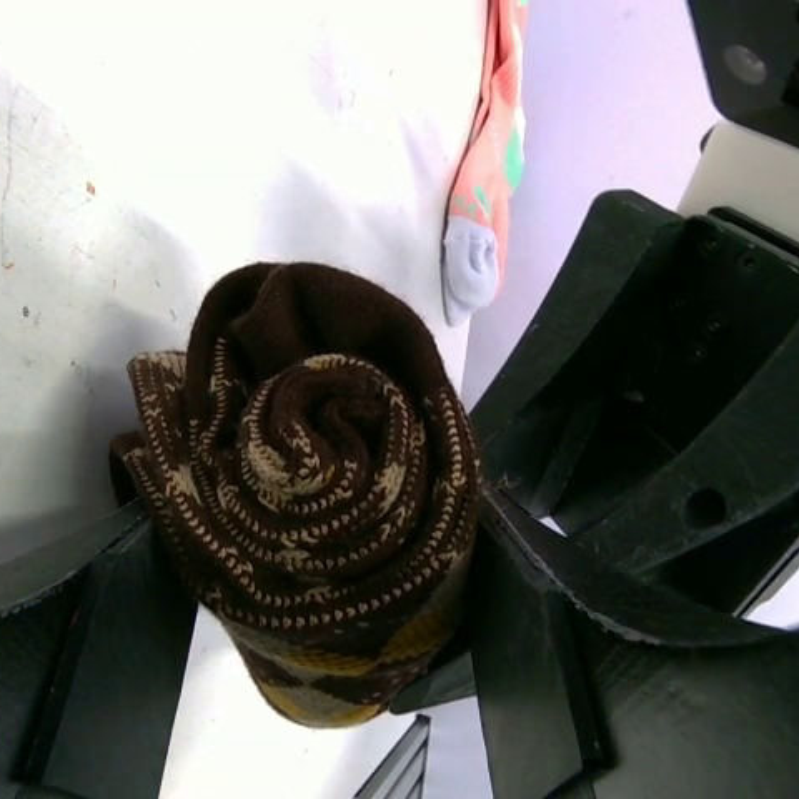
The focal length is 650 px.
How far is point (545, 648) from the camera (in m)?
0.076
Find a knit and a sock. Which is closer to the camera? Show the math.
Knit: at (300, 458), depth: about 9.7 cm
Sock: at (491, 165), depth: about 48.0 cm
Depths: 9.7 < 48.0
Closer: knit
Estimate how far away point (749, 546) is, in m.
0.144
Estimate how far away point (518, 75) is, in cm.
50.8
